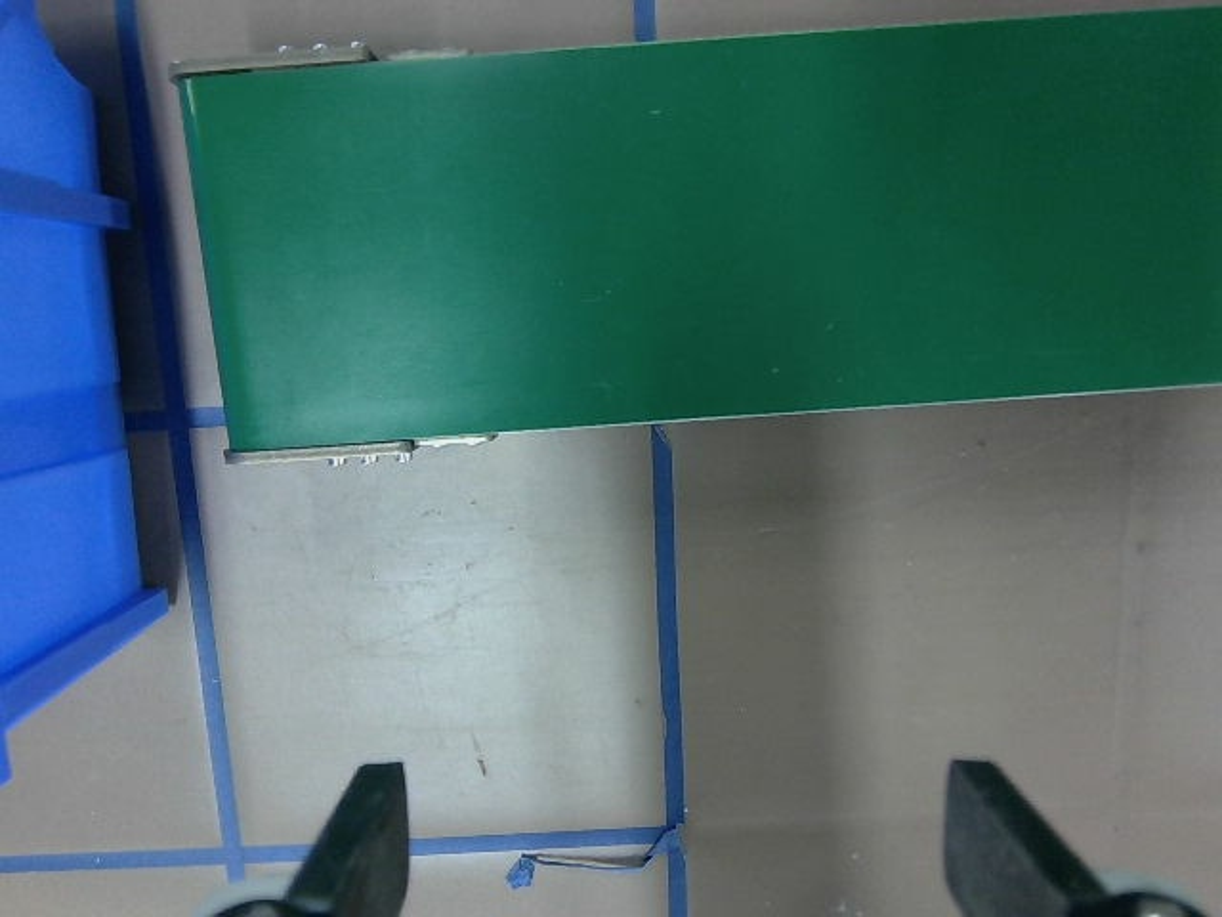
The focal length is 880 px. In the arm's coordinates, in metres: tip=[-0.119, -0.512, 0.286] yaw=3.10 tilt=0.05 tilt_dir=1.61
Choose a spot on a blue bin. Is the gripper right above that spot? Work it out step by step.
Blue bin: pixel (73, 602)
Spot straight below the gripper: (638, 485)
Error right in the picture ≈ -0.247 m
Error up in the picture ≈ -0.036 m
Picture right, in the arm's axes = (cos(yaw), sin(yaw)) = (cos(3.10), sin(3.10)) = (-0.999, 0.042)
Picture up, in the arm's axes = (-sin(yaw), cos(yaw)) = (-0.042, -0.999)
Move = error right × picture right + error up × picture up = -0.247 × (-0.999, 0.042) + (-0.036) × (-0.042, -0.999) = (0.248, 0.026) m
Target = tip + move = (-0.119, -0.512) + (0.248, 0.026) = (0.129, -0.486) m
Distance to move = √(0.248² + 0.026²) = 0.249 m
Lined up (within 0.02 m)? 0.249 ≥ 0.02, so no
